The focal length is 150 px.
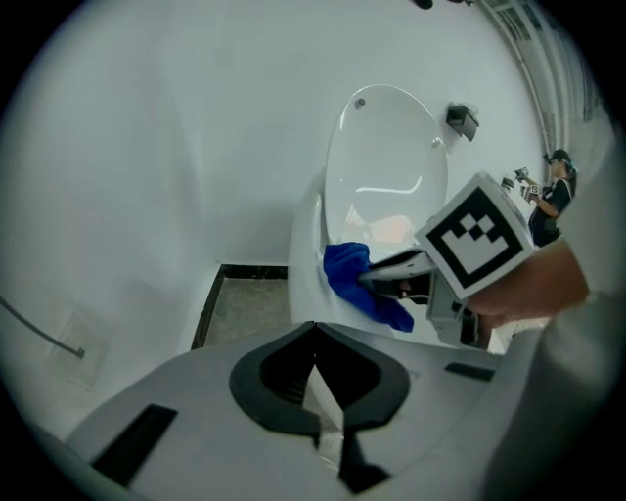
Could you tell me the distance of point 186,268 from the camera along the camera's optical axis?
0.417m

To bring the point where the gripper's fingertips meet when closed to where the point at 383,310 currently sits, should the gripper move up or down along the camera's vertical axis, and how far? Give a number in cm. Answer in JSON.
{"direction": "down", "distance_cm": 2.8}

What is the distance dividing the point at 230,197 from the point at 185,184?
177 millimetres

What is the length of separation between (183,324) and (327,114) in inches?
34.69

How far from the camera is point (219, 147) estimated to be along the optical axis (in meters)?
0.413

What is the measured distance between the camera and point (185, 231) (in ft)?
1.340

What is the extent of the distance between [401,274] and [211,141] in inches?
26.13

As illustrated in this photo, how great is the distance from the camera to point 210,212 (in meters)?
0.533

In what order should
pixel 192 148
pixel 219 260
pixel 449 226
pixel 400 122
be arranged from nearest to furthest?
pixel 449 226 < pixel 400 122 < pixel 192 148 < pixel 219 260

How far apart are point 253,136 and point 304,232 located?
0.443 meters

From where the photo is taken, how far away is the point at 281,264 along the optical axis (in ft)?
2.395

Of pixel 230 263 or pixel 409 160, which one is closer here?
pixel 409 160

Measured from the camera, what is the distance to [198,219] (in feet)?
1.586

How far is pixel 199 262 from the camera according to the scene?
0.506 m

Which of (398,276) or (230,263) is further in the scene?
(230,263)

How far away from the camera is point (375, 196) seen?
314mm

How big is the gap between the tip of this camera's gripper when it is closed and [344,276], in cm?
10.5

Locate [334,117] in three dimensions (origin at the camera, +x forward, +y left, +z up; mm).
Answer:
(432, -76, 486)

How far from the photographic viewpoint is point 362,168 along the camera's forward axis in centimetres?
28.1

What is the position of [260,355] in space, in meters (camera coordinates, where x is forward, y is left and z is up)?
(0.060, 0.025, -0.051)

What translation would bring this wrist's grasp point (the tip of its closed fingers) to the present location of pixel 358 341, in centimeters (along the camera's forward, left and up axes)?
(-3.6, -1.8, 0.1)

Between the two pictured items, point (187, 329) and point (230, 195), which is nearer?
point (187, 329)

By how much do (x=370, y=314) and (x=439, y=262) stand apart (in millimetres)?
128

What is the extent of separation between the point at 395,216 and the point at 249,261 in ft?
2.107

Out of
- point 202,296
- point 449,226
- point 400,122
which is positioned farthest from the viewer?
point 202,296

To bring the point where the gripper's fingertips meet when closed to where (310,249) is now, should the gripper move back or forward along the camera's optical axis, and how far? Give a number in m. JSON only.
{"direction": "forward", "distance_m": 0.144}

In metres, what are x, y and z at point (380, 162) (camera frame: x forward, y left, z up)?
(0.289, -0.153, 0.198)
